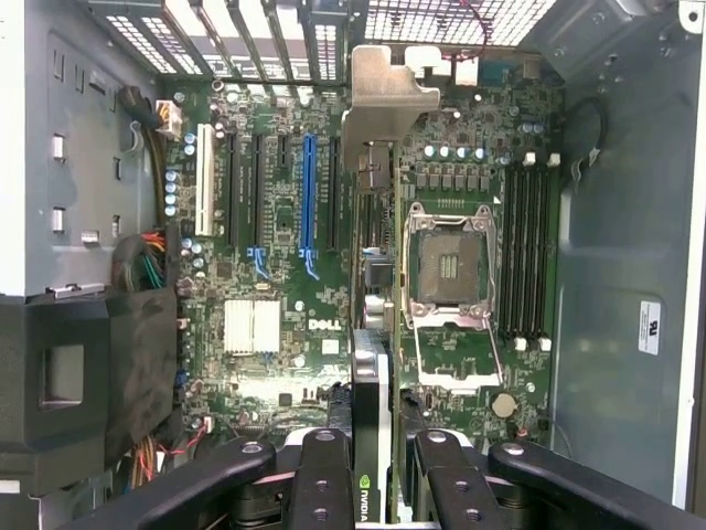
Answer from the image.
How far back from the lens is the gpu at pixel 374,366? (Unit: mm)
138 mm.
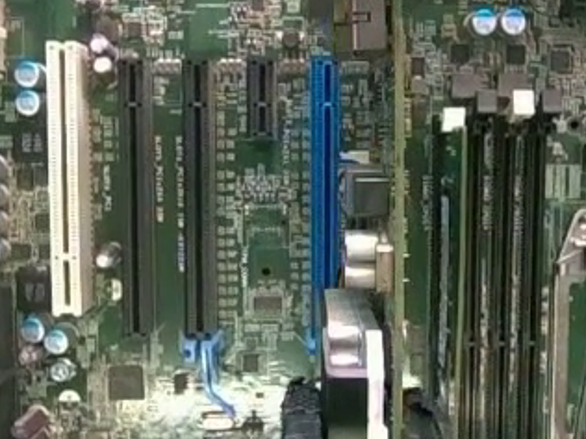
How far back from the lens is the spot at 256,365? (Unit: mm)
248 mm.
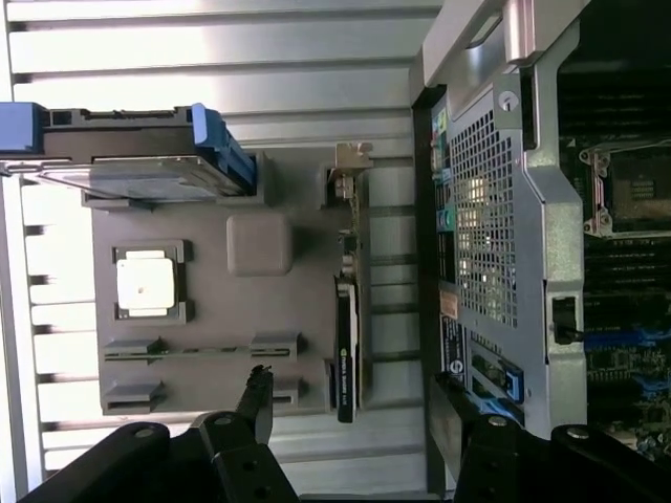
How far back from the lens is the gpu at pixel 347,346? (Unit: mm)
256 mm.
